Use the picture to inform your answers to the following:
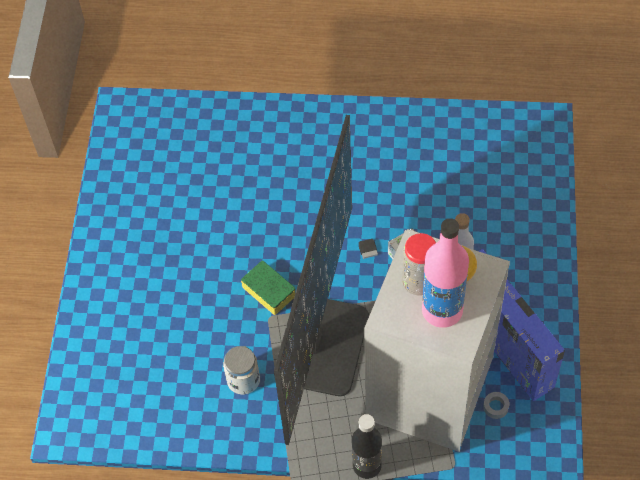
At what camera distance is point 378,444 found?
2.705 m

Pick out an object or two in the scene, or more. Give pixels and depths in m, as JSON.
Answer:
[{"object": "sponge", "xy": [268, 287], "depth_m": 3.015}, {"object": "monitor", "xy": [310, 301], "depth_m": 2.660}]

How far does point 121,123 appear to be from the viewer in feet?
10.830

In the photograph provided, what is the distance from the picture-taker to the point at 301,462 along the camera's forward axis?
284.7 centimetres

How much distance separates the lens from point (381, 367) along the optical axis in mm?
2639

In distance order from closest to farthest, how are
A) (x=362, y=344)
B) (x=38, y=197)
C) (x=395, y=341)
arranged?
(x=395, y=341) → (x=362, y=344) → (x=38, y=197)

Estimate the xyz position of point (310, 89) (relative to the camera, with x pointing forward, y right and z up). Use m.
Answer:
(4.353, -0.030, 0.478)

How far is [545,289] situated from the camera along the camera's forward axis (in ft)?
9.954

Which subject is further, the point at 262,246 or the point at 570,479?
the point at 262,246

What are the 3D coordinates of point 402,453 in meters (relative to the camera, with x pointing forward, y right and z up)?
(2.850, 0.171, -0.444)

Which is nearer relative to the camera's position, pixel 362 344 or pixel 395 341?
pixel 395 341

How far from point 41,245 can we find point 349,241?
4.370 ft

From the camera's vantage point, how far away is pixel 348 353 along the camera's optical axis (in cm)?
295.9

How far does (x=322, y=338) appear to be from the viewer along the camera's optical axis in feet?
9.773

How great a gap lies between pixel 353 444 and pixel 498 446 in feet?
1.104

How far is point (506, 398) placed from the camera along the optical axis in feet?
9.467

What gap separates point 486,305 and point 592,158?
1761mm

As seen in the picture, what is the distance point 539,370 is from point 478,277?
31.3cm
